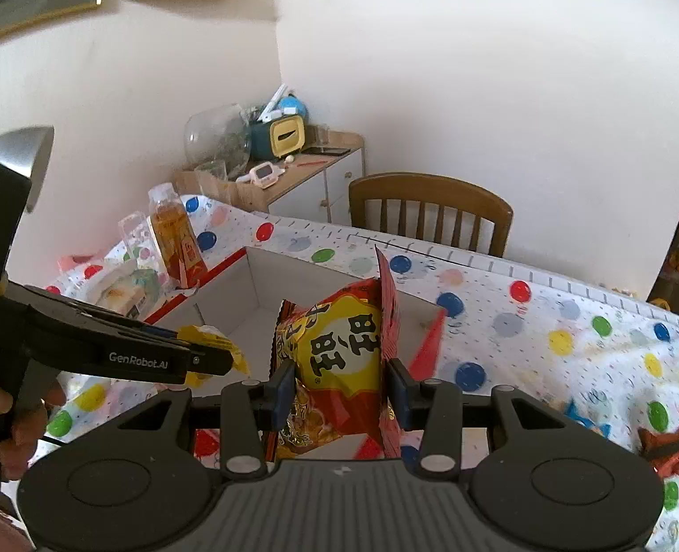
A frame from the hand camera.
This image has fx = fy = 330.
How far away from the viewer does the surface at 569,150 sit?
~829 mm.
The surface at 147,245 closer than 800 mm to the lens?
Yep.
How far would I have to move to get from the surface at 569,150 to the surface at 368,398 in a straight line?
~1123 mm.
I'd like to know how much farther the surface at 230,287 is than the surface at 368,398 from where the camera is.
~306 mm.
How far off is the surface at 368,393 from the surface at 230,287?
~343 mm.
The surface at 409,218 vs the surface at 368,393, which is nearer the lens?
The surface at 368,393.
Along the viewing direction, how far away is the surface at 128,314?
~404 mm.
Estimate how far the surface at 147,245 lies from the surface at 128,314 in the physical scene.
~160 mm.
